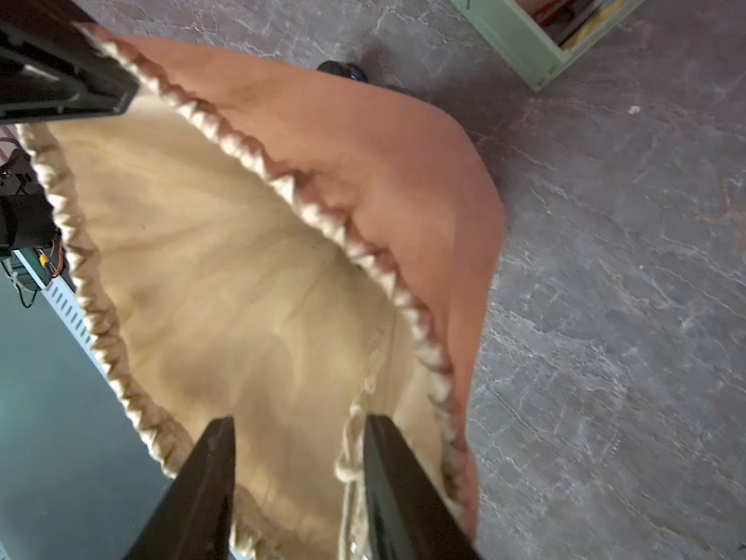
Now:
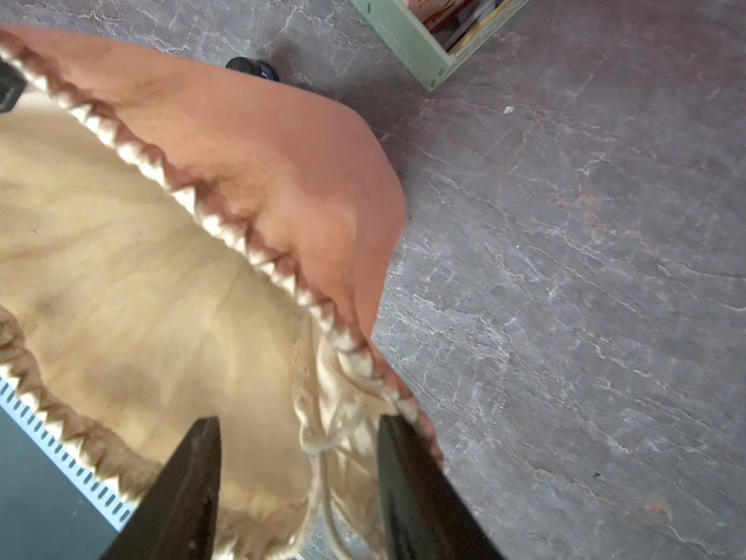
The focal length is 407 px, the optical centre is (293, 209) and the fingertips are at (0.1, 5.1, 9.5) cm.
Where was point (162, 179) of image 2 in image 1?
[261, 169]
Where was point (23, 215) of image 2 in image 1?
[137, 210]
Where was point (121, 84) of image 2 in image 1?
[220, 89]
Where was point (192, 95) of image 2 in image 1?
[285, 98]
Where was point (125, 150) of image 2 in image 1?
[227, 142]
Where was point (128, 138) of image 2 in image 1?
[229, 131]
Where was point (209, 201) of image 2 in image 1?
[308, 191]
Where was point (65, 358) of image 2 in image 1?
[150, 348]
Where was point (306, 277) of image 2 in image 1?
[404, 277]
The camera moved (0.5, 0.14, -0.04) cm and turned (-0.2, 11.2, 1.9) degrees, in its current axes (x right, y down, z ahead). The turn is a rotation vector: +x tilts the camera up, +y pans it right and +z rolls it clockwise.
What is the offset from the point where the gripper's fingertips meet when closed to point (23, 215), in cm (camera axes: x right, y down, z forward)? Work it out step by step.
Same point in image 1: (137, 210)
Lens distortion: small, but non-square pixels can throw off triangulation
Depth by eye ≈ 12.9 cm
Right of the camera = (x - centre x) × depth / focal length = (23 - 293) × 12.9 / 407 = -8.6 cm
Down from the camera = (y - centre y) × depth / focal length = (215 - 209) × 12.9 / 407 = 0.2 cm
Offset = (right, down, depth) - fingertips = (-8.6, 0.2, 12.9) - (0.1, 5.1, 9.5) = (-8.7, -4.9, 3.4) cm
Between the fingers? no
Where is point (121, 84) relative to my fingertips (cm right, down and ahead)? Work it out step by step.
Same point in image 1: (220, 89)
Lens distortion: small
Corrected for the turn = (220, 89) rotated by (0.2, -11.2, -1.9) degrees = (129, 84)
Parallax in x = 129 - 121 = 8 px, too small to triangulate
Depth by eye ≈ 10.8 cm
Right of the camera ≈ -4.6 cm
Down from the camera ≈ -3.1 cm
Offset = (right, down, depth) - fingertips = (-4.6, -3.1, 10.8) - (0.1, 5.1, 9.5) = (-4.7, -8.2, 1.3) cm
Between the fingers? no
